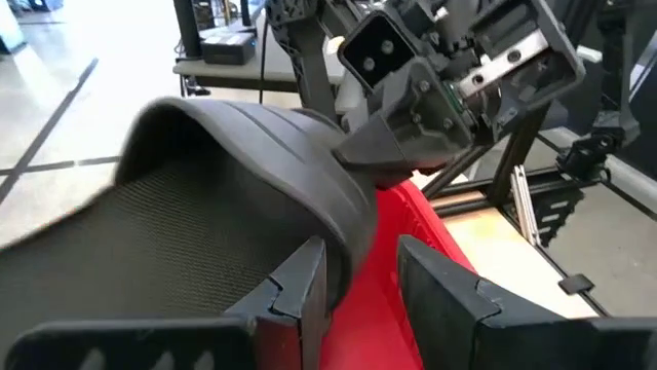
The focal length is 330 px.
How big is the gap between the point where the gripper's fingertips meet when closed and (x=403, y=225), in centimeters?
32.3

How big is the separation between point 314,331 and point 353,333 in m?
0.425

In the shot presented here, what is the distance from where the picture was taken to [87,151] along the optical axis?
2367 mm

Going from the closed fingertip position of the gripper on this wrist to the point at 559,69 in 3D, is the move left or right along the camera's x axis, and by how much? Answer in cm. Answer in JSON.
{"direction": "right", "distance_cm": 10.5}

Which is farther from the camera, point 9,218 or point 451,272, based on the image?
point 9,218

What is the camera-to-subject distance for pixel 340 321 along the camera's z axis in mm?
481

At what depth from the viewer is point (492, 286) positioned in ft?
0.229

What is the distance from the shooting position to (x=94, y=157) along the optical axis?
91.06 inches

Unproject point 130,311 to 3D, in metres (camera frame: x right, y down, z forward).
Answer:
(-0.089, 0.055, 0.147)

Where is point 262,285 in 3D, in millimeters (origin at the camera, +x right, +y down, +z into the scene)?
(-15, 20, 71)

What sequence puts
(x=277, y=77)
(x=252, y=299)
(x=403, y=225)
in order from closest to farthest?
(x=252, y=299) < (x=403, y=225) < (x=277, y=77)

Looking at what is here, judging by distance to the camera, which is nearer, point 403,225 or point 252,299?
point 252,299

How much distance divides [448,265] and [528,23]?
150 millimetres

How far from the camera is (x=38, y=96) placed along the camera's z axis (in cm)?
299.6

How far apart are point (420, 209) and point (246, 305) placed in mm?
350

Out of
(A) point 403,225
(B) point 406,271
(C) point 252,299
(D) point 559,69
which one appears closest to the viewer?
(C) point 252,299

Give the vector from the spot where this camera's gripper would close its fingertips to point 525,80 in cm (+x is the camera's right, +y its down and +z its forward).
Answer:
(9.5, -7.7, 6.9)

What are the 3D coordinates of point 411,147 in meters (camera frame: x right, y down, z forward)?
(0.048, -0.025, 0.198)

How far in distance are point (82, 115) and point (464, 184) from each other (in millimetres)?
3194

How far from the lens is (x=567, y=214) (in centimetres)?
76.4

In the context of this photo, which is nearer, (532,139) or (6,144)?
(532,139)

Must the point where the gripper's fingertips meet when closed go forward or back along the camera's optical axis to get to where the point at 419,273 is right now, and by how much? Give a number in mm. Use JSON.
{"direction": "back", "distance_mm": 24}

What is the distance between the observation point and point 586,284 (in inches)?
21.43

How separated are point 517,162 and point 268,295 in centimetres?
67.8

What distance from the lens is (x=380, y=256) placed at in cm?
49.7

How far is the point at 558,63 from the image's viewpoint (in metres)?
0.165

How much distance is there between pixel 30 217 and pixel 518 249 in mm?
2415
